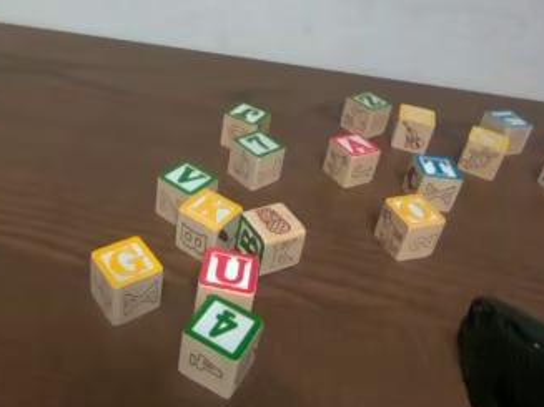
Estimate how far the yellow-faced cube seen at x=481, y=158 sits to the left or right of the gripper tips. Answer in cm. 23.6 cm right
If the end effector travels 50 cm straight along where it's pointed, does it stop short of the yellow-faced cube seen at x=481, y=158? nope
Along the tool's pointing axis, how far past the tip is the yellow-topped cube seen at x=415, y=127 (cm)? about 34.9 cm
tool tip to the block seen at x=127, y=268, distance please
Answer in cm. about 19.9 cm
Please report the left/right offset of the yellow-topped cube seen at x=415, y=127 from the gripper. Answer in cm. 18.8 cm right
